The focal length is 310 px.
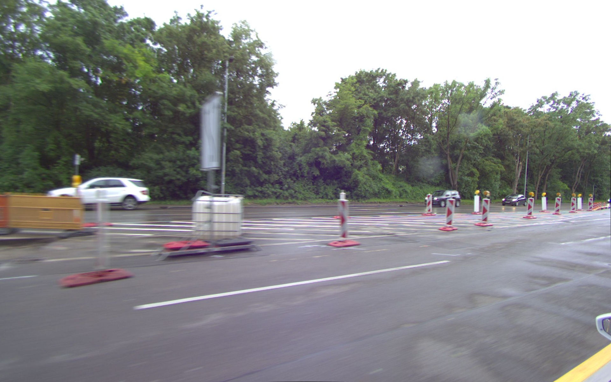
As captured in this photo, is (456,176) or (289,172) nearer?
(289,172)

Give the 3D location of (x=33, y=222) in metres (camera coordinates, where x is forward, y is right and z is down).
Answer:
(9.08, -7.96, 0.81)

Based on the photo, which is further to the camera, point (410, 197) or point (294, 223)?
point (410, 197)

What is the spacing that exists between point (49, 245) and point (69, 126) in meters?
17.2

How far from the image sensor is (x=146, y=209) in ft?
52.9

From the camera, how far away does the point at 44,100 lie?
2061 cm

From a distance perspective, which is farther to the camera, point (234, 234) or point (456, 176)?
point (456, 176)

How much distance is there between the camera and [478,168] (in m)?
50.3

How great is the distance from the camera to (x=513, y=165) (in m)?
46.8

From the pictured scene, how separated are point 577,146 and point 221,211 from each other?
7280 centimetres

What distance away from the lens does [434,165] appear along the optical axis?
133 ft

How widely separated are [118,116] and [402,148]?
115 feet

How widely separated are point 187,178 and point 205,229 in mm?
19456

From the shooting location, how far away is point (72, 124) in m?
20.7

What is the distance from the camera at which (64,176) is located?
2036 centimetres

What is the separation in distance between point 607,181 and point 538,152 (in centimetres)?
4497

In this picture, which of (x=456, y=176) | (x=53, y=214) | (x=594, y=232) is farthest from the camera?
(x=456, y=176)

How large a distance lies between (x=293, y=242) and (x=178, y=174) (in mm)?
15968

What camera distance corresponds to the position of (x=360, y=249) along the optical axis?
8.42 metres

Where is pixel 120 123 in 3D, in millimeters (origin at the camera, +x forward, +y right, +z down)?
(20667, -12365, -4454)

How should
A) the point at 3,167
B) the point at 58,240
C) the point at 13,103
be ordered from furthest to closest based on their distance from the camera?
the point at 13,103
the point at 3,167
the point at 58,240

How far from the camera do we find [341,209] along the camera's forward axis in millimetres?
8733

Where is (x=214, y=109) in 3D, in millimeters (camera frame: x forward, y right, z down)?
(6955, -2079, -1777)
